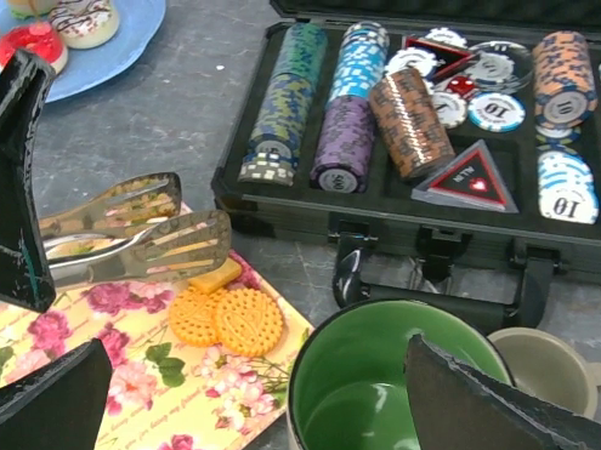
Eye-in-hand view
Query: Measured only along the gripper's pointing direction, how far away from the fingertips is the small beige cup?
Result: 7.0 centimetres
Query: Tell me how far the end effector's fingertips are from the green-lined mug.
Result: 19.5 centimetres
Query: Left of the end effector or right of it, where's the small beige cup?
Result: Right
